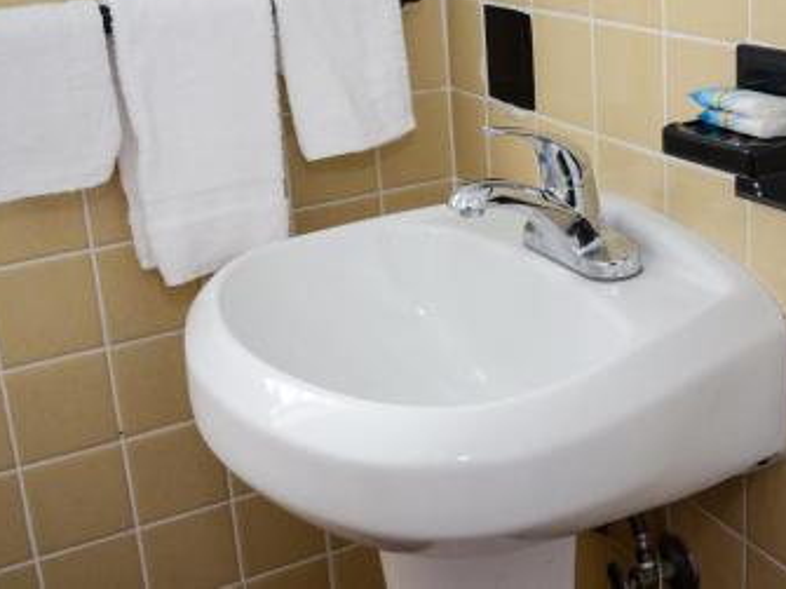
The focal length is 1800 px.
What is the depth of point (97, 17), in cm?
167.0
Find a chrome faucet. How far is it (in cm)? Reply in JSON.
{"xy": [557, 210], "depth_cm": 158.5}
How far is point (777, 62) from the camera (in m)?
1.451
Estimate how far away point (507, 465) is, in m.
1.330
